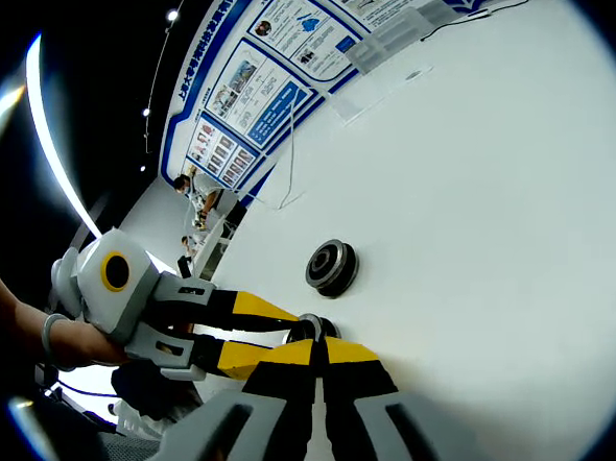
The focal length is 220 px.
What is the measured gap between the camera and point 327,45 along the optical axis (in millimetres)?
1492

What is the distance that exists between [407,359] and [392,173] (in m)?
0.166

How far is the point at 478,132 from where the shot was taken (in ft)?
0.415

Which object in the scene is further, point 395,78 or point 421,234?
point 395,78

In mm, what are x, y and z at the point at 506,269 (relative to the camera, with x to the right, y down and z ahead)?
(92, 18, 71)

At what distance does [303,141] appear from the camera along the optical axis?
762 millimetres

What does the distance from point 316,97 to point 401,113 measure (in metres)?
2.137

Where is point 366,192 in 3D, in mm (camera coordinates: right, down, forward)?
(60, -39, 217)

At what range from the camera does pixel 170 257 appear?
3.801 m

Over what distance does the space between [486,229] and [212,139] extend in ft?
11.064

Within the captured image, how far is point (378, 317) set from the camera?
4.73 inches

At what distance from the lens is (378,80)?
52.3 centimetres

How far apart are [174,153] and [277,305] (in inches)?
162.04

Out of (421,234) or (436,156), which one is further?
(436,156)

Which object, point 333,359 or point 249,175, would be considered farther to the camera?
point 249,175

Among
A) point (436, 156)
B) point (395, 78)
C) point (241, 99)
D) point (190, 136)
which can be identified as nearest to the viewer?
point (436, 156)

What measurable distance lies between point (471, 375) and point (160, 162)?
485.7cm

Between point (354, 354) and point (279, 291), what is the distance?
0.544ft

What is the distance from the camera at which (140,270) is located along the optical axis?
5.26 inches

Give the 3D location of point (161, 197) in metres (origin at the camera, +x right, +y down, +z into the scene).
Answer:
(-3.108, -0.706, 3.906)

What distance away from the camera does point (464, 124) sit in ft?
0.479

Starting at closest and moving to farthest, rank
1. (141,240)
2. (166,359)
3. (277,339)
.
(166,359) → (277,339) → (141,240)

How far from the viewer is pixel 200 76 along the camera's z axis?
2009 millimetres
